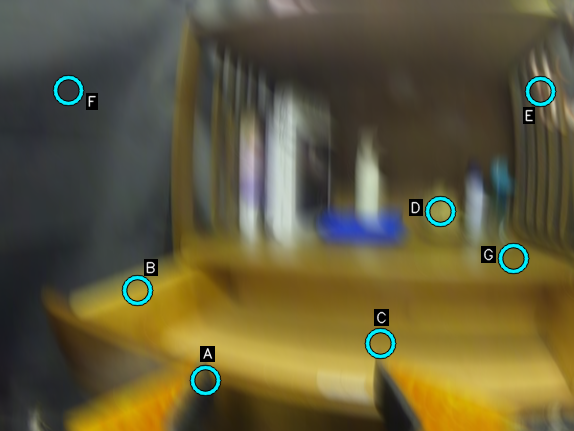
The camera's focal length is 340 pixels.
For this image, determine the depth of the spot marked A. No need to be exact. 13 cm
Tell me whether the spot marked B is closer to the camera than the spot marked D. yes
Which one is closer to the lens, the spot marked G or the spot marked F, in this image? the spot marked G
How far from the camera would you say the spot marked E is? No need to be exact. 42 cm
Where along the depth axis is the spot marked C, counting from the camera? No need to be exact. 38 cm
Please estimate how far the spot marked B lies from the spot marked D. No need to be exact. 47 cm
